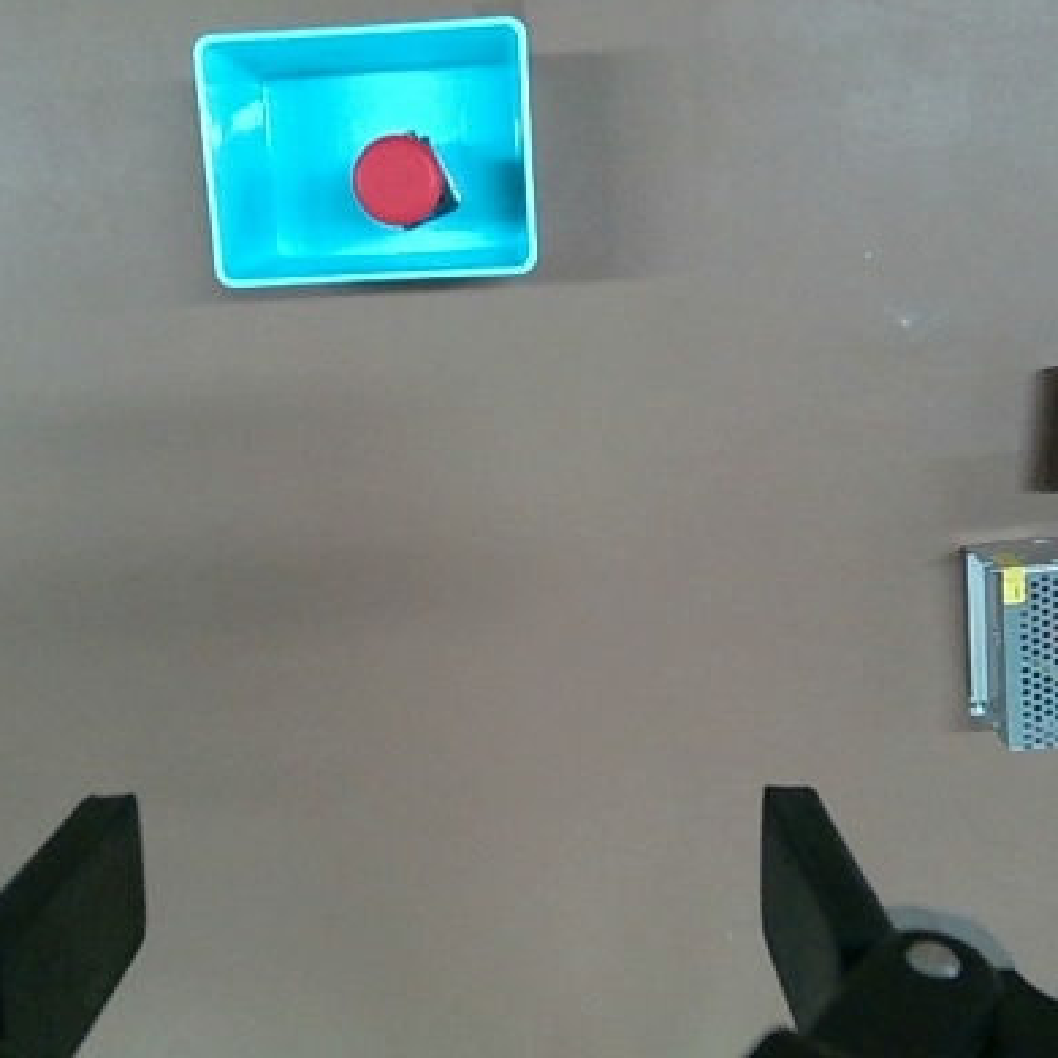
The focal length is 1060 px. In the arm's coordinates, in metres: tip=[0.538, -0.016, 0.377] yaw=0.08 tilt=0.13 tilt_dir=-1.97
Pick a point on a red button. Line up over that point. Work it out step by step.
Red button: pixel (397, 174)
Where the gripper would land: (547, 390)
Offset right in the image ~ -0.060 m
Offset up in the image ~ 0.107 m
Image right, in the arm's axes = (cos(yaw), sin(yaw)) = (cos(0.08), sin(0.08)) = (0.997, 0.080)
Image up, in the arm's axes = (-sin(yaw), cos(yaw)) = (-0.080, 0.997)
Move = offset right * image right + offset up * image up = -0.060 * (0.997, 0.080) + 0.107 * (-0.080, 0.997) = (-0.068, 0.102) m
Goal = tip + move = (0.538, -0.016) + (-0.068, 0.102) = (0.470, 0.086) m
Length of the move = sqrt((-0.068)**2 + 0.102**2) = 0.123 m
Lined up already (within 0.02 m)? 0.123 >= 0.02, so no
